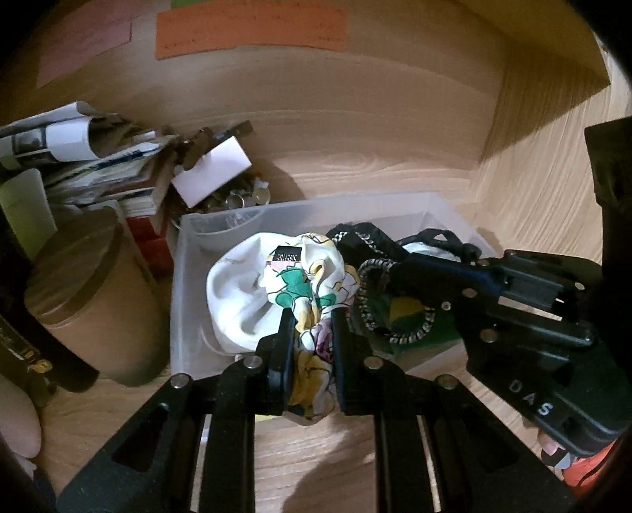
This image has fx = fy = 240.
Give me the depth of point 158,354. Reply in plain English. Roughly 148 mm.
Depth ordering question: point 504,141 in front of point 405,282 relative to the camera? No
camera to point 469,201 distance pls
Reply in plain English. Looks like 403 mm.
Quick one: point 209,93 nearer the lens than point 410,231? Yes
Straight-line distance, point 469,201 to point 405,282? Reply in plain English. Around 384 mm.
